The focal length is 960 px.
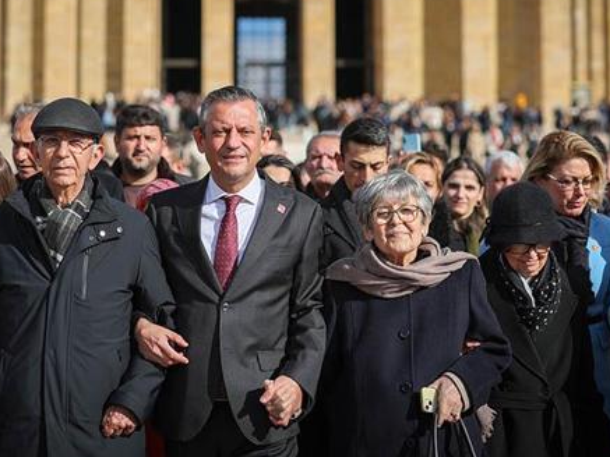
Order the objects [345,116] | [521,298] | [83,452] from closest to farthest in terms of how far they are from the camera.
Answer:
[83,452] → [521,298] → [345,116]

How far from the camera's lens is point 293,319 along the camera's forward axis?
4.50m

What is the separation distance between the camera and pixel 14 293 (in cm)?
424

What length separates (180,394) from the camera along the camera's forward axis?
4.29m

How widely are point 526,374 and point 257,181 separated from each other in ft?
5.71

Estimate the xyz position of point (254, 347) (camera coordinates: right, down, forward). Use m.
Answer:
(-0.23, 0.54, 4.35)

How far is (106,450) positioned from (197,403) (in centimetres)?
45

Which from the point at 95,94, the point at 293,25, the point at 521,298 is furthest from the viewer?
the point at 293,25

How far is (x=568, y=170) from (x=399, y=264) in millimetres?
1745

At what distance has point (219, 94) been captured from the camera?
4.50 metres

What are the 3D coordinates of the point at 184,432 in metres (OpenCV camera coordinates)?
(-0.54, 0.92, 4.27)

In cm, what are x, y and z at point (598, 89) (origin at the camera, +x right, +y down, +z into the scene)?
(1191, -565, 3964)

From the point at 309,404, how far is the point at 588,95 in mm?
35512

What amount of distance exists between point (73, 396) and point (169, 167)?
3396mm

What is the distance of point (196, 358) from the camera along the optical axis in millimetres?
4300

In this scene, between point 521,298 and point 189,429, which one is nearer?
point 189,429

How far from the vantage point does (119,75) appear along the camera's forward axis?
34293 millimetres

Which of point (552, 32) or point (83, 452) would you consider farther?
point (552, 32)

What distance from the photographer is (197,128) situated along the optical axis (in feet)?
15.1

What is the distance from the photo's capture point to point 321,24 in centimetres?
3328

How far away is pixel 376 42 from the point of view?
34.2 meters

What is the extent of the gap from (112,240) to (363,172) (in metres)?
1.97
